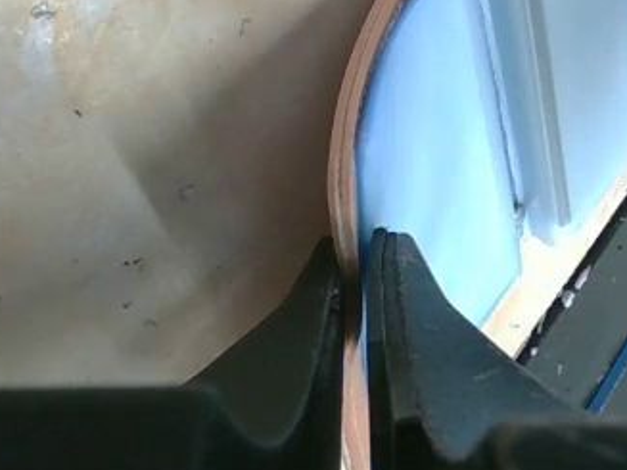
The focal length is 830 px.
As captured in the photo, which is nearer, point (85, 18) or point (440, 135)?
point (85, 18)

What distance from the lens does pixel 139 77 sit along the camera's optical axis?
0.124 m

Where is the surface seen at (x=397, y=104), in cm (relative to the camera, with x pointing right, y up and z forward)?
(1.6, 2.4, 14.9)

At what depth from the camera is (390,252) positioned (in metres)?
0.136

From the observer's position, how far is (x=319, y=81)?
0.497 feet

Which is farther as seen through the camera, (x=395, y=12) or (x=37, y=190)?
(x=395, y=12)

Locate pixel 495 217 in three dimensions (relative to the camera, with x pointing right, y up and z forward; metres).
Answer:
(0.042, 0.004, 0.188)

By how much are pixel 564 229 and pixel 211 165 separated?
0.355ft

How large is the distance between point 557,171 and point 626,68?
0.038 meters

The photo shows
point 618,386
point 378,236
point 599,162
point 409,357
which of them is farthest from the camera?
point 618,386

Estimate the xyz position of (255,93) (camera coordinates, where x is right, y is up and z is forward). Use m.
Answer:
(-0.010, 0.024, 0.142)

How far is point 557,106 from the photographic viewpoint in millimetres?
187

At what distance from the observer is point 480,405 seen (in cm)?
8.1

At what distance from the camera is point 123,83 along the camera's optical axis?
0.401 feet

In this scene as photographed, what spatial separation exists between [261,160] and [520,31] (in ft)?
0.208

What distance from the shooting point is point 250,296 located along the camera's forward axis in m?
0.158

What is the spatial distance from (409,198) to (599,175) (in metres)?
0.082

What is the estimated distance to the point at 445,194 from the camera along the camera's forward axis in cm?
16.8

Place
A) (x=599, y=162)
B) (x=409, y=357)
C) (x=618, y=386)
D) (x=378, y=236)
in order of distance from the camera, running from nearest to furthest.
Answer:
(x=409, y=357), (x=378, y=236), (x=599, y=162), (x=618, y=386)

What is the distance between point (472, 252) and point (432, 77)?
4.6cm

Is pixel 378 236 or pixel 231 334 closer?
pixel 231 334

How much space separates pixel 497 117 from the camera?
178 mm

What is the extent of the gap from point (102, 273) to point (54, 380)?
18 millimetres
